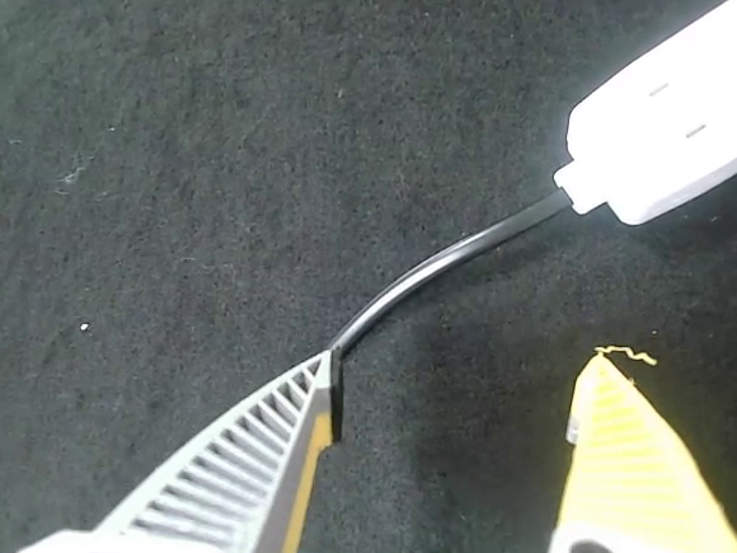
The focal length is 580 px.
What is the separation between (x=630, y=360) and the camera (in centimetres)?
13.2

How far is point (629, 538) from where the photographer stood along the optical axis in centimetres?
7.2

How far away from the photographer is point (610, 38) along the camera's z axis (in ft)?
0.481

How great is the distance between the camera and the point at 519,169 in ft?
0.482

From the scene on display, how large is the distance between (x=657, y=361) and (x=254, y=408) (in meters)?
0.089

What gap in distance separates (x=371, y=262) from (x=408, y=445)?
48mm

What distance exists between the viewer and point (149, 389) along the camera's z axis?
16.6cm

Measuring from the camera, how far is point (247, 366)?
0.520ft

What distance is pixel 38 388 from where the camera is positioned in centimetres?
17.7

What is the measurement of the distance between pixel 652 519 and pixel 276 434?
5.9cm

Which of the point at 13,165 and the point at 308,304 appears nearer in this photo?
the point at 308,304

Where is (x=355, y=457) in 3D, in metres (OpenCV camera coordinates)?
(-0.003, 0.045, 0.146)

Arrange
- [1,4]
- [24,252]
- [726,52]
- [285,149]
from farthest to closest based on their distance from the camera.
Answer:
[1,4] → [24,252] → [285,149] → [726,52]

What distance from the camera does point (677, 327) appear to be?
0.130m

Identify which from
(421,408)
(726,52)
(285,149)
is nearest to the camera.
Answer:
(726,52)

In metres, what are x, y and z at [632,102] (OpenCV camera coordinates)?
(0.056, -0.037, 0.123)

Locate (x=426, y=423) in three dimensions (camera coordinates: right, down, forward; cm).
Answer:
(1.4, 3.6, 14.2)

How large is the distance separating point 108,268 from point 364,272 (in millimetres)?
82

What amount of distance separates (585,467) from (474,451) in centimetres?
5.1

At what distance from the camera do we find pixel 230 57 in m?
0.179

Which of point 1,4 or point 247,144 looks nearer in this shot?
point 247,144

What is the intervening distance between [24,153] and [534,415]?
0.182m

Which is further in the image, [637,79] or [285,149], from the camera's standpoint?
[285,149]
